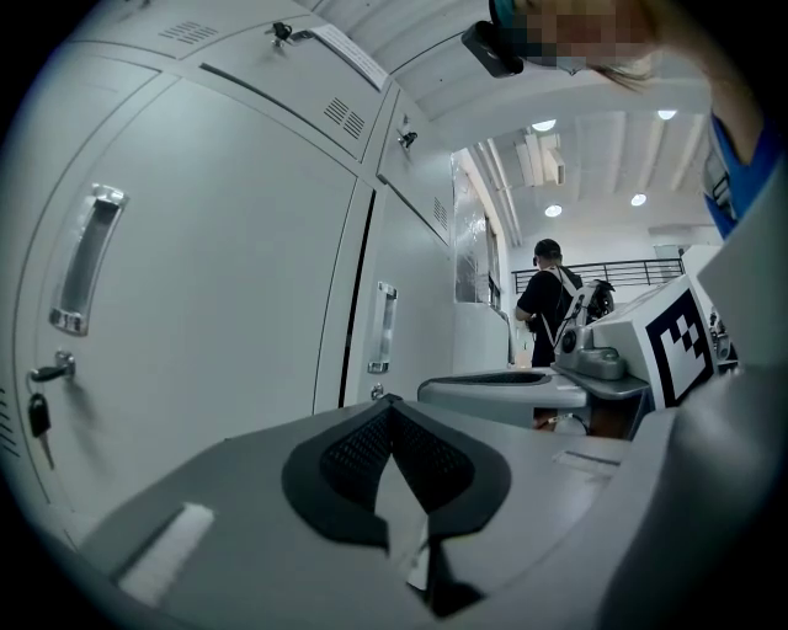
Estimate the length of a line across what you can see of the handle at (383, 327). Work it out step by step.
Real size: about 12.2 cm
Edge pixels: (378, 372), (388, 284)
Apparent size = sqrt((388 - 378)^2 + (372 - 284)^2) = 89 px
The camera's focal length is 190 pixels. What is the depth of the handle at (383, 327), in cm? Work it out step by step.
Distance = focal length * real size / apparent size = 190 * 12.2 / 89 = 26.0 cm
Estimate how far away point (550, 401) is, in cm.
7.2
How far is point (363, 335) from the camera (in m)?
0.222
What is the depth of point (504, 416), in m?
0.084
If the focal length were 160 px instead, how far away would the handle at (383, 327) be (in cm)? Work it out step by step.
Distance = focal length * real size / apparent size = 160 * 12.2 / 89 = 21.9 cm
